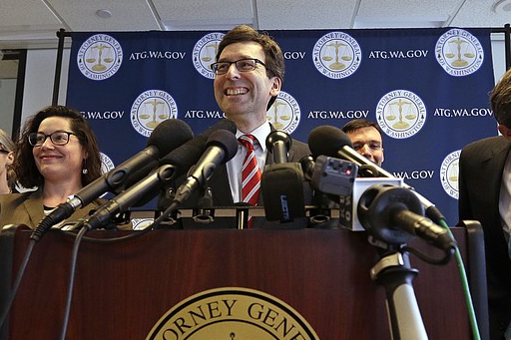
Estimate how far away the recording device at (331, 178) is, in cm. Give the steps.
Edges: (313, 167), (356, 177)
Physical span across the view ~ 5.2 cm
Span in pixels = sqrt((356 - 313)**2 + (177 - 167)**2) = 44 px
Focal length ~ 540 px
Depth = focal length * physical span / span in pixels = 540 * 5.2 / 44 = 63.8 cm
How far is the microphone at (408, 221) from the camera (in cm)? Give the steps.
Edges: (359, 221), (447, 230)
Physical span across the view ~ 9.9 cm
Span in pixels = sqrt((447 - 359)**2 + (230 - 221)**2) = 88 px
Depth = focal length * physical span / span in pixels = 540 * 9.9 / 88 = 60.8 cm
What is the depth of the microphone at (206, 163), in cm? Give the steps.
Edges: (222, 129), (178, 205)
Physical span across the view ~ 12.6 cm
Span in pixels = sqrt((222 - 178)**2 + (205 - 129)**2) = 88 px
Depth = focal length * physical span / span in pixels = 540 * 12.6 / 88 = 77.3 cm
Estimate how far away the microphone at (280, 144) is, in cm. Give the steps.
Edges: (278, 130), (278, 164)
Physical span across the view ~ 6.6 cm
Span in pixels = 164 - 130 = 34 px
Depth = focal length * physical span / span in pixels = 540 * 6.6 / 34 = 104.8 cm
